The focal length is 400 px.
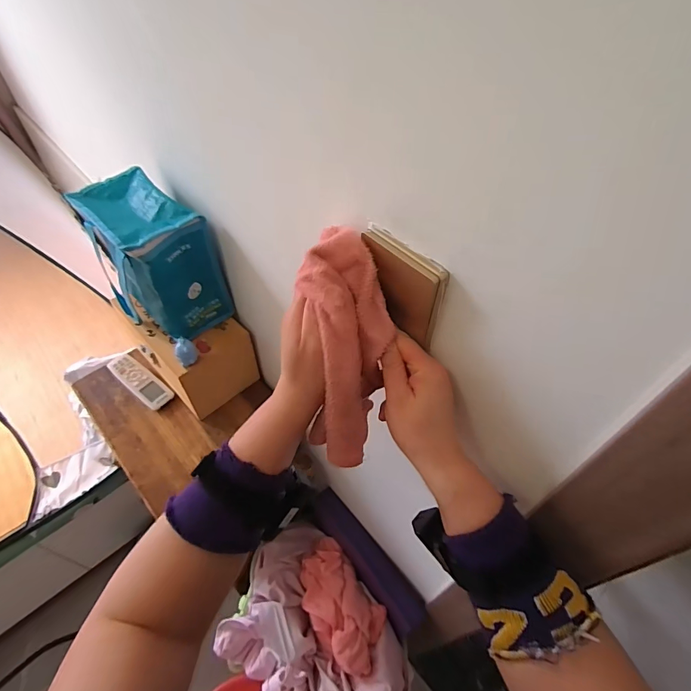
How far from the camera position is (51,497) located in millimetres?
1035

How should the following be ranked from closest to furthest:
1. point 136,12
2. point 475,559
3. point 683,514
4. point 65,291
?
point 683,514 < point 475,559 < point 136,12 < point 65,291

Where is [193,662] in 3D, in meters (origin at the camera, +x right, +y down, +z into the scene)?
(-0.125, 0.260, 0.331)

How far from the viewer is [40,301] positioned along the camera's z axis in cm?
144.4

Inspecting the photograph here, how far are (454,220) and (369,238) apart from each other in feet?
0.233

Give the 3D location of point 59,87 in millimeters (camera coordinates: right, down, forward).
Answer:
(-886, -799, 1249)

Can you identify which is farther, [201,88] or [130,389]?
[201,88]

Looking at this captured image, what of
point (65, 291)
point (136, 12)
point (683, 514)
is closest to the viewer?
point (683, 514)

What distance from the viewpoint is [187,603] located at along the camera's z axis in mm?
327

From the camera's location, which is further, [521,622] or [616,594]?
[616,594]

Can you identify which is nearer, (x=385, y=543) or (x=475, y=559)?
(x=475, y=559)

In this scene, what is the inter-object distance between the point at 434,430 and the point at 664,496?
14.8cm

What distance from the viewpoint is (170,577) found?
32.5 cm

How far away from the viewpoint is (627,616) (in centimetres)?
128.9

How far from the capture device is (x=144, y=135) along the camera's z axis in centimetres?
142.9

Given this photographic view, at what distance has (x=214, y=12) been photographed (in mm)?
1322

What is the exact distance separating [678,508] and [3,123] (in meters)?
2.078

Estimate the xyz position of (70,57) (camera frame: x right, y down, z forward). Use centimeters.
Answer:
(-84.1, -88.1, 123.4)

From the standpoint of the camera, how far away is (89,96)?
1.299 meters

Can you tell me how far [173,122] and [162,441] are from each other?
1194 millimetres

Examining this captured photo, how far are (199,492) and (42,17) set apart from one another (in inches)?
60.45

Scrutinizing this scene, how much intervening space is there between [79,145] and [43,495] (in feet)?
3.596

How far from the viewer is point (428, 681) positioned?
4.011 ft
